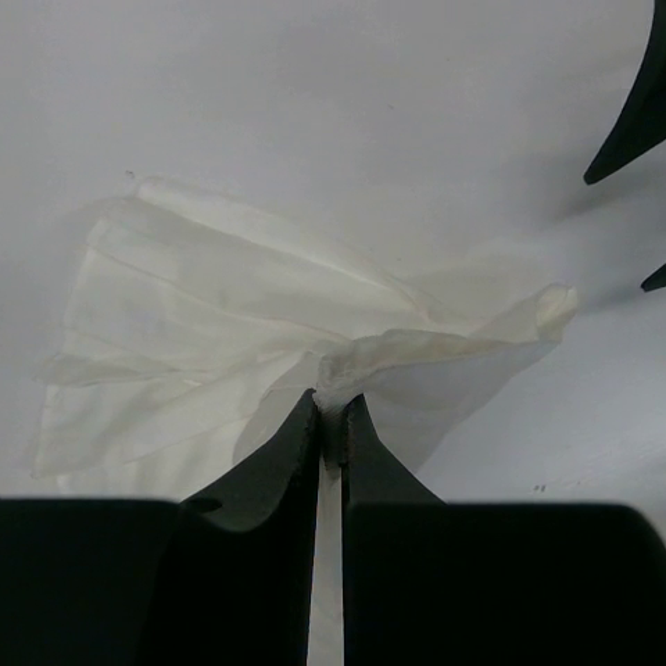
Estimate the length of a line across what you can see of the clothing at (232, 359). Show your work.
True size ≈ 31.6 cm
Endpoints: (64, 320), (469, 414)
Size in pixels = √((469 − 64)² + (414 − 320)²) = 416 px
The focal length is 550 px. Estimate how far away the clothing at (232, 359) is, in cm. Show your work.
Depth = focal length × true size ÷ size in pixels = 550 × 31.6 ÷ 416 = 41.8 cm
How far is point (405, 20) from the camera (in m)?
0.455
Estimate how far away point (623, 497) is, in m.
0.437
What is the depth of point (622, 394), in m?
0.443
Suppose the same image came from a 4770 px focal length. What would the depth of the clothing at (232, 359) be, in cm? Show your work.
Depth = focal length × true size ÷ size in pixels = 4770 × 31.6 ÷ 416 = 362.3 cm
